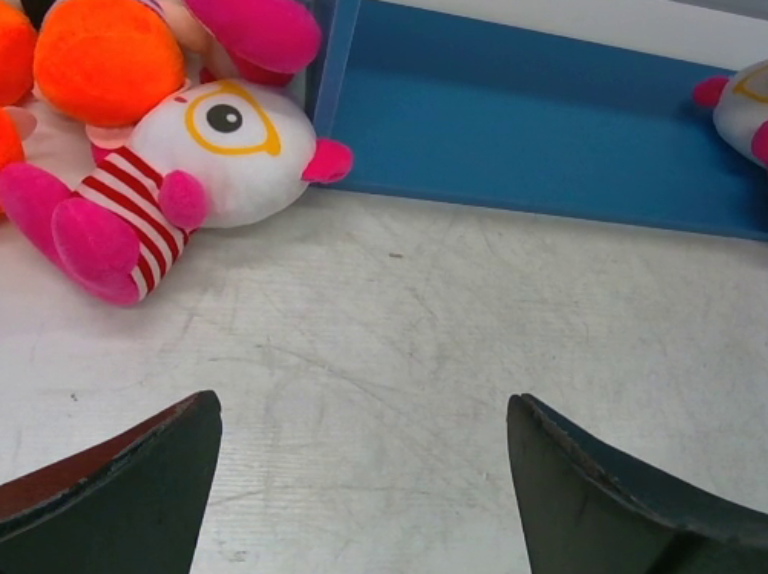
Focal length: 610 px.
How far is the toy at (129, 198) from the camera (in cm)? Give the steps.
Real size ≈ 17.3 cm
Edge pixels: (42, 252), (291, 101)
Apparent size = √((291 - 42)² + (252 - 101)²) = 291 px
Depth = focal length · real size / apparent size = 610 · 17.3 / 291 = 36.3 cm
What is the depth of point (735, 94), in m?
0.52
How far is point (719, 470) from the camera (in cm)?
44.0
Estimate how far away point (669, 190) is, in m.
0.52
